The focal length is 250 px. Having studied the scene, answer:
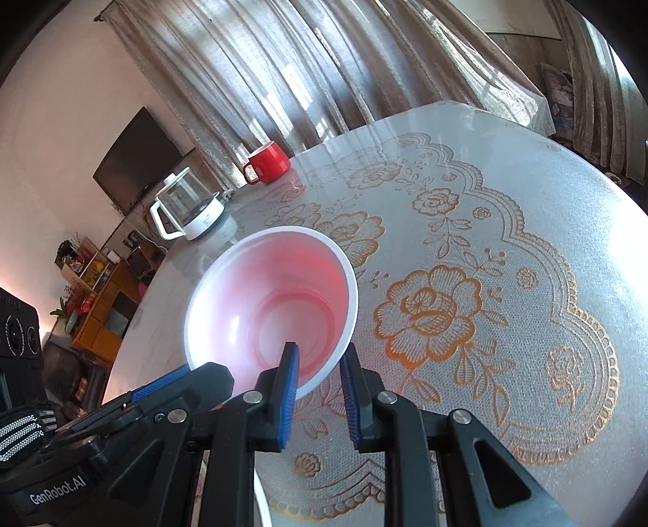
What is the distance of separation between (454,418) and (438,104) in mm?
726

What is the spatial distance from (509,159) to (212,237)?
23.47 inches

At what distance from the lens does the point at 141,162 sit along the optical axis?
1545 mm

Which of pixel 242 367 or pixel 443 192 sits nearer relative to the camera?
pixel 242 367

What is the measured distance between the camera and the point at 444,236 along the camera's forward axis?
217 mm

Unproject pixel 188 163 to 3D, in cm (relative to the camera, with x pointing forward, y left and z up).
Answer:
(164.6, 105.3, 96.9)

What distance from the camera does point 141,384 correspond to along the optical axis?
310 mm

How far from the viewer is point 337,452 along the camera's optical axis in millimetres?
142

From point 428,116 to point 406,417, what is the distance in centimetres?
61.8

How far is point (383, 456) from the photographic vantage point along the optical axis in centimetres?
12.6

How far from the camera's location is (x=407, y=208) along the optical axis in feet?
0.884

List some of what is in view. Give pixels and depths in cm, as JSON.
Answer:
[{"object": "round table", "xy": [506, 243], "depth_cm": 17.4}]

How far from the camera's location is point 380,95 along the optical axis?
1233 millimetres

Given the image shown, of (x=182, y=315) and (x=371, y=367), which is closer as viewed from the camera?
(x=371, y=367)

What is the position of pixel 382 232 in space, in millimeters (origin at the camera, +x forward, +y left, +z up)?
(264, -70, 56)

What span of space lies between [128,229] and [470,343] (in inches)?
113.44

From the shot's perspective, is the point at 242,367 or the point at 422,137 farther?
the point at 422,137

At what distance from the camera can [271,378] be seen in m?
0.091
